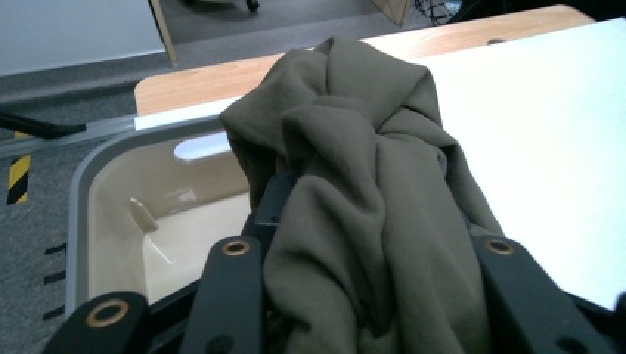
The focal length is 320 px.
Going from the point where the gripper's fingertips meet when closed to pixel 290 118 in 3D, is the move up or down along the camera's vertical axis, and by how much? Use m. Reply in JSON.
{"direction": "up", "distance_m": 0.023}

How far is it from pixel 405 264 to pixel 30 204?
1282 mm

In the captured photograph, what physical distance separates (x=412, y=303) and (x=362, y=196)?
2.4 cm

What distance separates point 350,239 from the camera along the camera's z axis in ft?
0.22

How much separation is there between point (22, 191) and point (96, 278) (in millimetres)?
1164

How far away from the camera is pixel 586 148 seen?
367mm

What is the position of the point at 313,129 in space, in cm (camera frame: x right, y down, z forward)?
(0.0, -1.2, 8.3)

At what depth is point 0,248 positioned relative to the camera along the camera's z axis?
900 mm

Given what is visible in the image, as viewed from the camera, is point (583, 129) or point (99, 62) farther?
point (99, 62)

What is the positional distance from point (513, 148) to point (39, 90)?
5.175 ft

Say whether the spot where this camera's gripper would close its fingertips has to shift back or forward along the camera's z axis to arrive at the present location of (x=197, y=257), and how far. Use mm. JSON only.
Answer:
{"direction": "forward", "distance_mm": 138}

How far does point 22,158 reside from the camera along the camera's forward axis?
3.546 feet

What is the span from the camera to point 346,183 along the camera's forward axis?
0.247ft

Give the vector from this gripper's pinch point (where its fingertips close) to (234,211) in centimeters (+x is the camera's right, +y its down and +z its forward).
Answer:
(-7.8, 2.2, 16.4)

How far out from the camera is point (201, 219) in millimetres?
270

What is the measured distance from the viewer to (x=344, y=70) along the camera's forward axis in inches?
3.89

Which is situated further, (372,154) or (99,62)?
(99,62)

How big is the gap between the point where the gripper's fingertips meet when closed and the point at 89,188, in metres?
0.16

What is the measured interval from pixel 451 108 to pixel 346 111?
1.141 ft

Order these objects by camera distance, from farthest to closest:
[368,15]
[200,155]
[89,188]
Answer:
[368,15] > [200,155] > [89,188]

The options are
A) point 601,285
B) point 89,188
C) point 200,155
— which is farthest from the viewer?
point 601,285

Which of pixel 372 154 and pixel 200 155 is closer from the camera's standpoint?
pixel 372 154

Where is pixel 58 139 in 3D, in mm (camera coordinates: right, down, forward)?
(-904, -134, 1126)

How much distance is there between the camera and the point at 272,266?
6.9cm

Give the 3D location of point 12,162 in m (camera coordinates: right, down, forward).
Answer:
(-1.007, -0.048, 1.065)

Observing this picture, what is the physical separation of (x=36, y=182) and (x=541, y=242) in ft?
4.36

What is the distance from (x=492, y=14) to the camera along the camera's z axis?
142.6 centimetres
